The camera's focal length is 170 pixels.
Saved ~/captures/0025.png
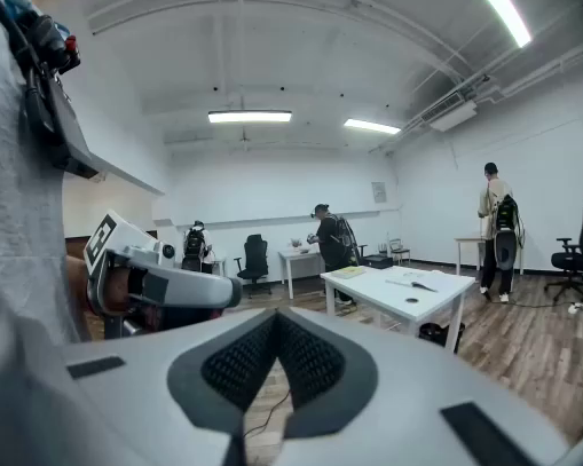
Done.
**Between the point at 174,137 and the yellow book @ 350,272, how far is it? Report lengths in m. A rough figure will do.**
around 3.9 metres

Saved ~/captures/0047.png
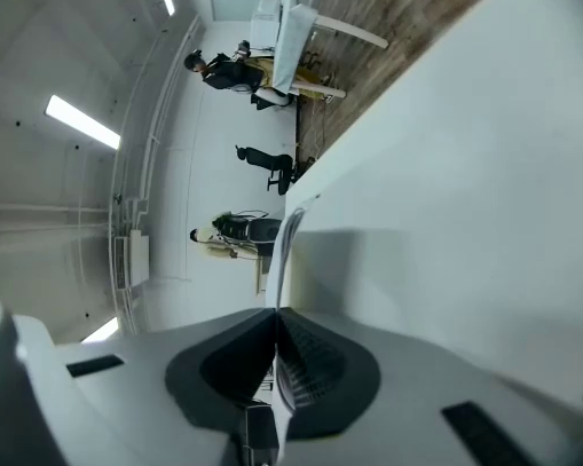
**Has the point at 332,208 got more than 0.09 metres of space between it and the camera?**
yes

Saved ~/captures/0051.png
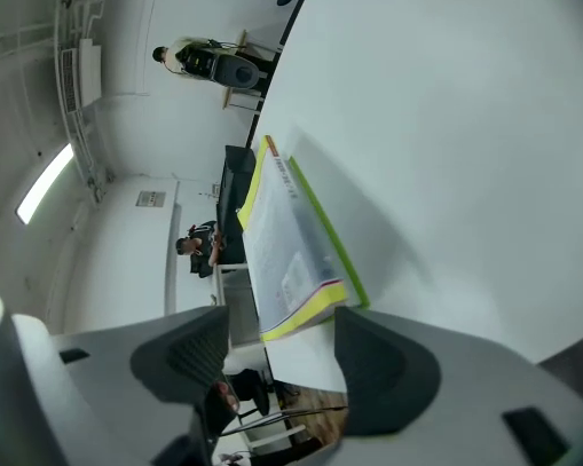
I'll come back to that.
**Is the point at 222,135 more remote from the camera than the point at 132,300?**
yes

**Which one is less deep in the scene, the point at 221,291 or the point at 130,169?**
the point at 221,291

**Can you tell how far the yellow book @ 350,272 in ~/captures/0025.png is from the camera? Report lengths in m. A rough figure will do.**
around 1.3 metres

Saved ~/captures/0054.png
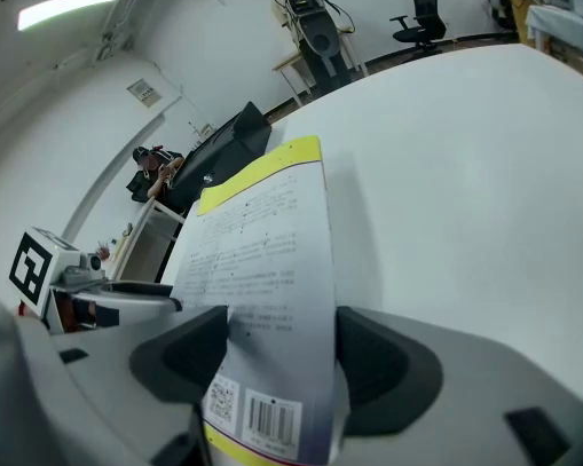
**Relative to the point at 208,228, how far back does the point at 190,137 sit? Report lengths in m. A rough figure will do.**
around 2.5 metres

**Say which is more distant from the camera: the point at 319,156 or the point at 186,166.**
the point at 186,166

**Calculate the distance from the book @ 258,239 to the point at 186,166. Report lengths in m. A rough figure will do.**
around 0.4 metres

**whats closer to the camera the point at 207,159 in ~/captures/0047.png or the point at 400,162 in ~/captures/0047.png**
the point at 400,162 in ~/captures/0047.png

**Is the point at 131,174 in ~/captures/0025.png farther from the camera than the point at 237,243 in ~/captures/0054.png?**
yes

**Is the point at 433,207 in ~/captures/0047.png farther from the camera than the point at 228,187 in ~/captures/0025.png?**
no

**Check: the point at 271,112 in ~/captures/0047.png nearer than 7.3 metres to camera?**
yes

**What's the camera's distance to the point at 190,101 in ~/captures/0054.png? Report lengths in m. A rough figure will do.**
around 2.6 metres

